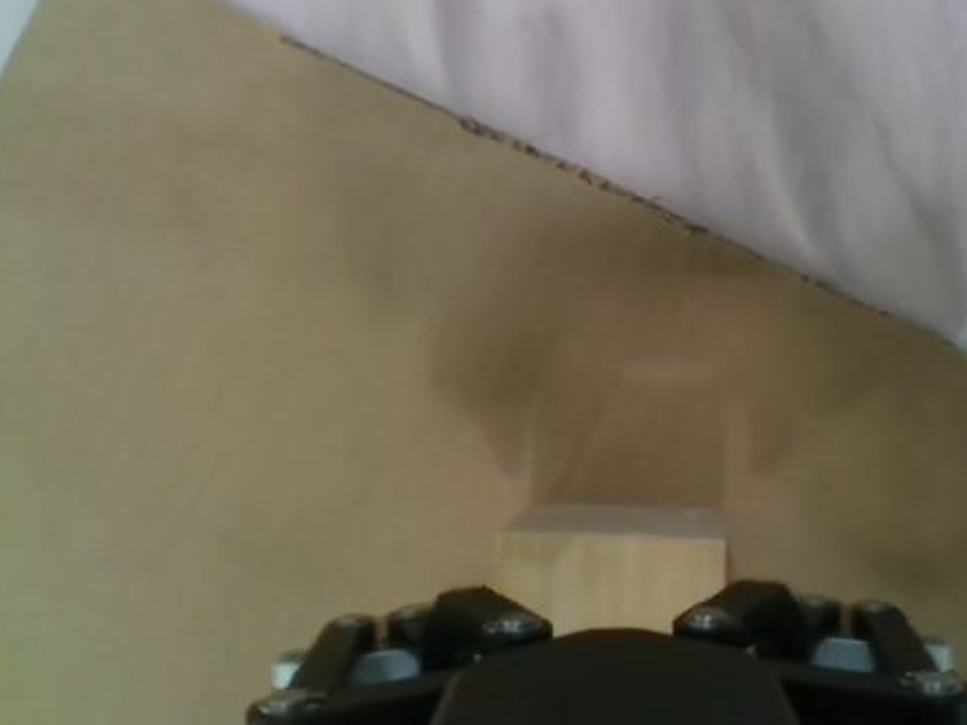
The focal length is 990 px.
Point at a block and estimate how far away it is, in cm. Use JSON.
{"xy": [606, 567], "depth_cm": 25.3}
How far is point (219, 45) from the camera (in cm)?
32.2
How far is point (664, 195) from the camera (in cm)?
32.2
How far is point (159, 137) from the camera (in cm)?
32.2
